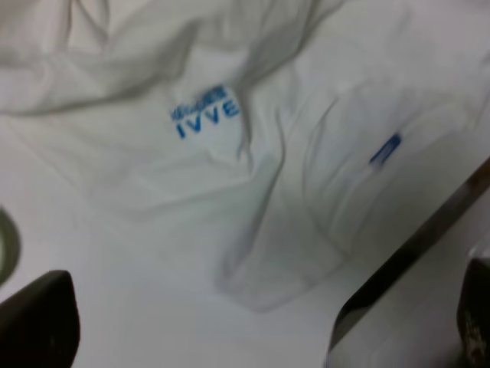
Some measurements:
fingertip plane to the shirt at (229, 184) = 215 mm
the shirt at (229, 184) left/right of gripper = Left
